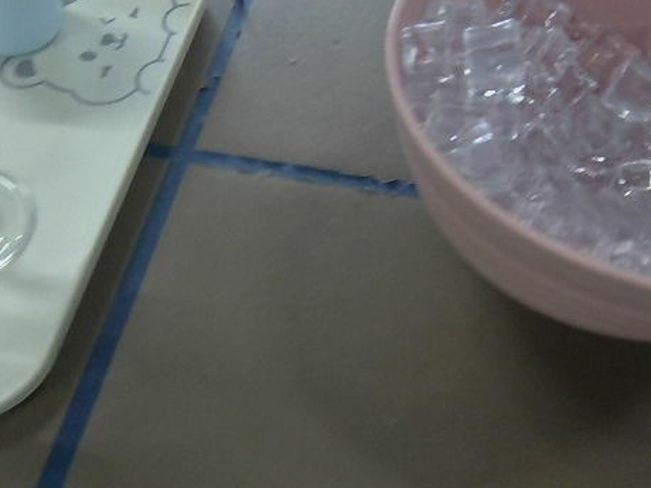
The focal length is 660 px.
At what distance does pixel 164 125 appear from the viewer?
0.351 meters

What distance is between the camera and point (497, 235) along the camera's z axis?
20.8 cm

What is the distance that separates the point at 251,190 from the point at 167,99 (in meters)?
0.080

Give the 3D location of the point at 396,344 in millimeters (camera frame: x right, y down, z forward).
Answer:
(30, 43, 279)

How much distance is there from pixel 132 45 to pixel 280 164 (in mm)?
124

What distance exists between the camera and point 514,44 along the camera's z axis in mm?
276

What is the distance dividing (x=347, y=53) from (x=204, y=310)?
0.179 metres

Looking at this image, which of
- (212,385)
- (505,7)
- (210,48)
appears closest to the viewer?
(212,385)

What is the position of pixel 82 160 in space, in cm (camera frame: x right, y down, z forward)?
(-12.3, -4.2, 33.6)

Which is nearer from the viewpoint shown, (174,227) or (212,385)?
(212,385)

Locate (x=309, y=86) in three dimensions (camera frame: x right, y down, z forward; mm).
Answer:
(-9, -87, 366)

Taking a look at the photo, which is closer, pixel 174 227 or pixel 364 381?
pixel 364 381

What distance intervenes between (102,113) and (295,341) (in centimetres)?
16.9

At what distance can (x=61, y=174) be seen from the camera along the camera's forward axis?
331 millimetres

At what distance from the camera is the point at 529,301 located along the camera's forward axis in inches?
9.24

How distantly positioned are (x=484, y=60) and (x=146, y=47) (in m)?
0.207

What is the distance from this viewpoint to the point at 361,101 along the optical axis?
360 mm

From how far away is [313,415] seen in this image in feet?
0.862

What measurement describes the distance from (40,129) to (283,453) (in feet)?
0.709

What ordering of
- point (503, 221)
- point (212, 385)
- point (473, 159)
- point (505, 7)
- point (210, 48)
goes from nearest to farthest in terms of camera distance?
1. point (503, 221)
2. point (473, 159)
3. point (212, 385)
4. point (505, 7)
5. point (210, 48)

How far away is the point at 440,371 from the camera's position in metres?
0.273

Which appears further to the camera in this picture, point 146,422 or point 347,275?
point 347,275

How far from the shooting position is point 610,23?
12.42 inches
